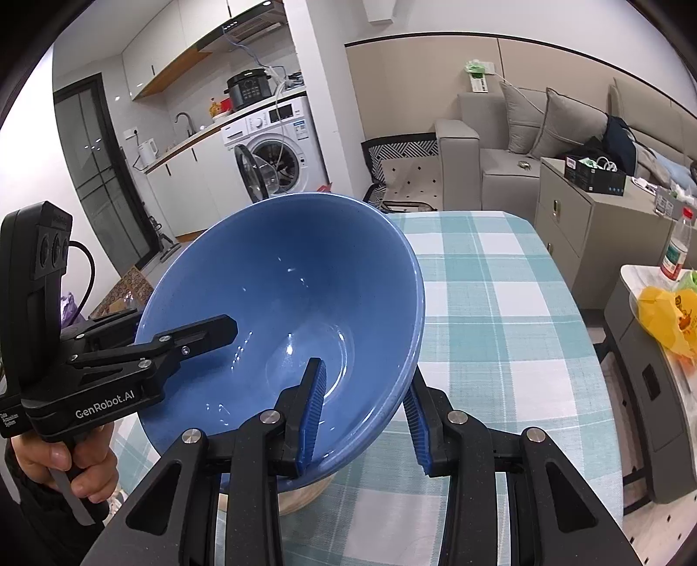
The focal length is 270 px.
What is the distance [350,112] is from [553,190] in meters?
1.304

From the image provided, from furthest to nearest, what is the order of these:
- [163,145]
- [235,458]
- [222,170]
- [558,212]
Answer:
[163,145] > [222,170] > [558,212] > [235,458]

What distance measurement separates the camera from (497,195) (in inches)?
41.24

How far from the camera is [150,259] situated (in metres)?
1.951

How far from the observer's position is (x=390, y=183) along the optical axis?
1894mm

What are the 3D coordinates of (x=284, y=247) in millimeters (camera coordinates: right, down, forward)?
(-54, -39, 183)

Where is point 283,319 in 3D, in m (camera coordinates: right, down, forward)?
(-0.059, 0.014, 0.198)

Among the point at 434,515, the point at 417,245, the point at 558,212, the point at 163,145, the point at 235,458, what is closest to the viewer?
the point at 235,458

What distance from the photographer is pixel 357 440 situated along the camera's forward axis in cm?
7.6

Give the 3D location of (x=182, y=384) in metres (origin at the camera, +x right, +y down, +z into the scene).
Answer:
(-0.116, 0.054, 0.139)

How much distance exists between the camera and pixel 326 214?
162 mm

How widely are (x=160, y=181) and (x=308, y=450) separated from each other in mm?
2667

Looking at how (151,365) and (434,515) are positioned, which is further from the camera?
(434,515)

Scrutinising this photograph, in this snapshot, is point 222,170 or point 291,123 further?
point 222,170

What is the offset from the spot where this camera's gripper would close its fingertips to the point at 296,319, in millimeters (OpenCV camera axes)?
(-50, -23, 70)

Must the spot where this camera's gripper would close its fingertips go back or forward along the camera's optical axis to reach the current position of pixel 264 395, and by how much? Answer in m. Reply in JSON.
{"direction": "forward", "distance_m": 0.045}

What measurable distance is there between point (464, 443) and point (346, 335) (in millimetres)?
124

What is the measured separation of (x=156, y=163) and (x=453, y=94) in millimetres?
2422

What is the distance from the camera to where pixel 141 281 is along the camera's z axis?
1.306 metres

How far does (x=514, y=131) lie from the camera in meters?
1.148

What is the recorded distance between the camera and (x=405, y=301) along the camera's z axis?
11.6 centimetres

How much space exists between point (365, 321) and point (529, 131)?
165.6cm

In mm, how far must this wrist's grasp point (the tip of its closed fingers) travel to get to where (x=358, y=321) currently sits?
47

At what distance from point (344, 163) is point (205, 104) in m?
1.644

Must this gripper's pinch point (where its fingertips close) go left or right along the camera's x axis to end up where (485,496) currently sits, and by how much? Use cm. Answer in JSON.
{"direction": "right", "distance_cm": 2.7}

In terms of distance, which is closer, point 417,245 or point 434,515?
point 434,515

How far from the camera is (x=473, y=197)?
1.109 m
